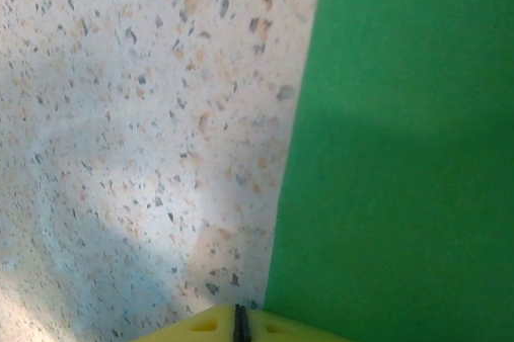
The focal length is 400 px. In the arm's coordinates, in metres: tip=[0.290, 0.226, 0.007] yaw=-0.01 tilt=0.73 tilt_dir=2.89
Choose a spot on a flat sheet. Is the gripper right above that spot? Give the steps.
Flat sheet: at (429, 133)
Where the gripper would land: (248, 321)
Offset right in the picture ≈ 0.036 m
Offset up in the picture ≈ 0.049 m
Picture right, in the arm's axes = (cos(yaw), sin(yaw)) = (cos(-0.01), sin(-0.01)) = (1.000, -0.010)
Picture up, in the arm's axes = (-sin(yaw), cos(yaw)) = (0.010, 1.000)
Move = offset right × picture right + offset up × picture up = 0.036 × (1.000, -0.010) + 0.049 × (0.010, 1.000) = (0.036, 0.049) m
New position = tip + move = (0.290, 0.226) + (0.036, 0.049) = (0.326, 0.275) m
Length of the move = √(0.036² + 0.049²) = 0.061 m
Lined up (within 0.02 m)? 0.061 ≥ 0.02, so no
